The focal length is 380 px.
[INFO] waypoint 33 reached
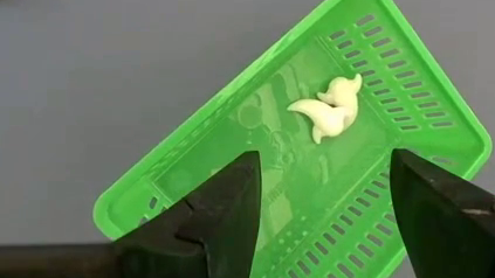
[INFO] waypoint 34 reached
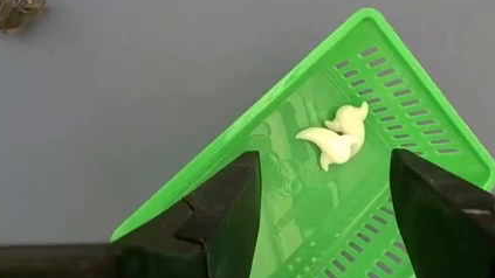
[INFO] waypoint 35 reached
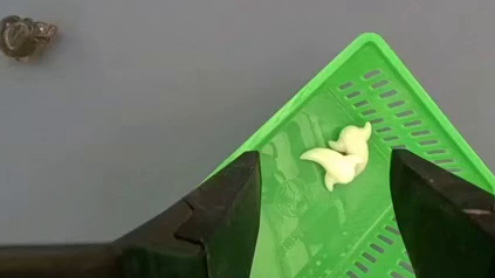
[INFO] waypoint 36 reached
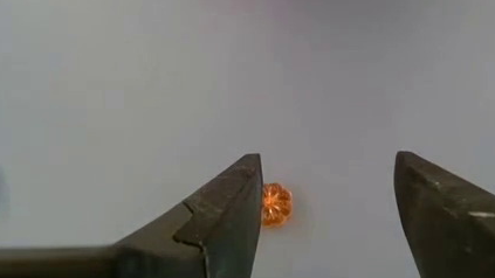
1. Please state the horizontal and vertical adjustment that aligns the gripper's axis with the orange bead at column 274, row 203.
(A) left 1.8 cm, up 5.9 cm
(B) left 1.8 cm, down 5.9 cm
B
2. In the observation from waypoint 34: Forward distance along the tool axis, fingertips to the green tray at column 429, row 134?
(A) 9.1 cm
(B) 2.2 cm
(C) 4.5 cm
A
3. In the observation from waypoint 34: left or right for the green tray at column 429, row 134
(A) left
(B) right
B
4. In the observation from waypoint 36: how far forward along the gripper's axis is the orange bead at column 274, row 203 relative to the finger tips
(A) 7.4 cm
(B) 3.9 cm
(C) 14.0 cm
A
